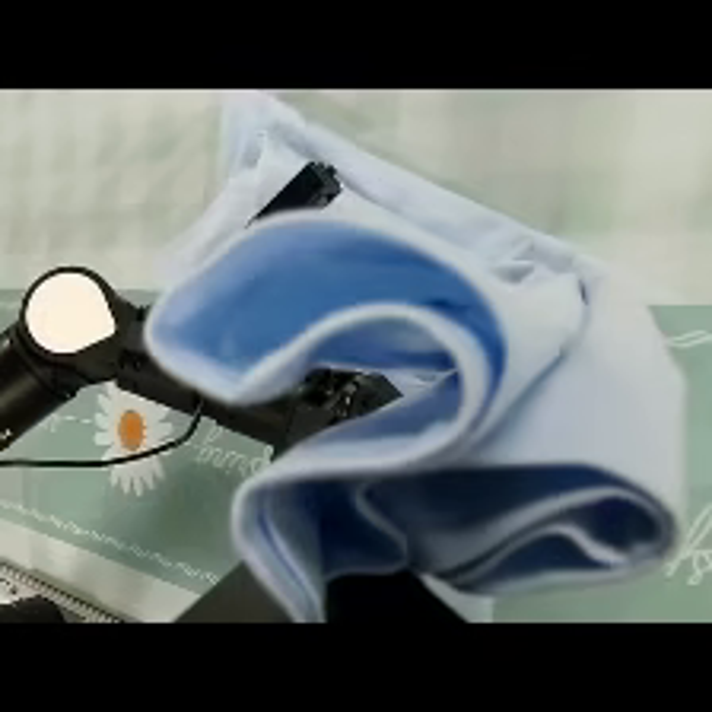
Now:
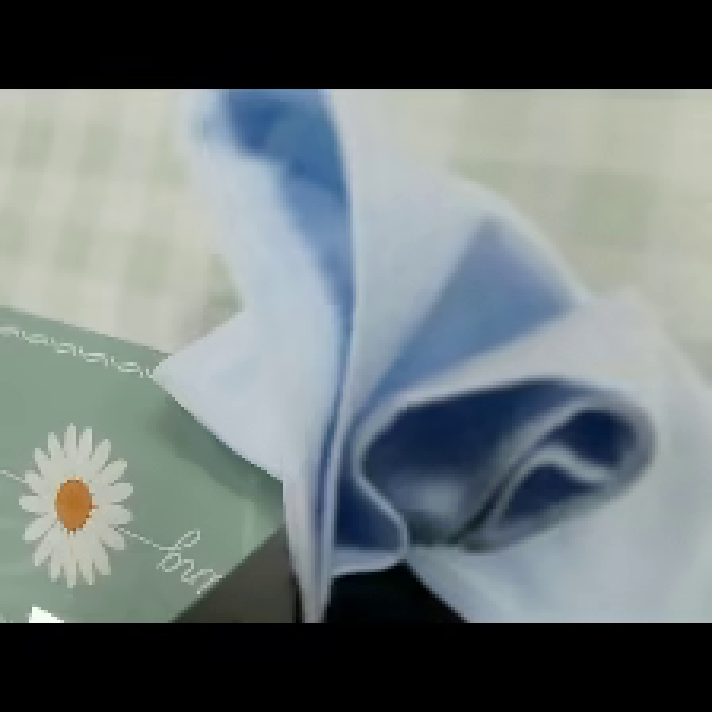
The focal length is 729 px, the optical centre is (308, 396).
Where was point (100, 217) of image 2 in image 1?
[104, 196]
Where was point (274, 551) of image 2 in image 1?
on the gripper
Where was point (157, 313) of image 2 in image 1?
[156, 258]
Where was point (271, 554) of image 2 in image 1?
on the gripper
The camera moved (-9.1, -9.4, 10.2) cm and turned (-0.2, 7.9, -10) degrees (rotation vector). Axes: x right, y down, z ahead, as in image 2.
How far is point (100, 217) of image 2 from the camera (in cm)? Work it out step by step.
In image 1: (104, 196)
Lens distortion: small
Corrected for the turn = (104, 196) rotated by (0.2, -7.9, 10) degrees = (32, 141)
Parallax in y = 141 - 217 = -76 px
Pixels from centre = 141 - 396 = -255 px
Depth = (focal length * move down - pixels from centre * move ahead) / parallax = (729 * (-9.4) - (-255) * 10.2) / (-76) = (-6852.6 - (-2601)) / (-76) = -4251.6 / (-76) = 55.9 cm
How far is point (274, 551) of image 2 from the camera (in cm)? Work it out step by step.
In image 1: it moves with the camera, so can't triangulate
Estimated depth ≈ 16.7 cm
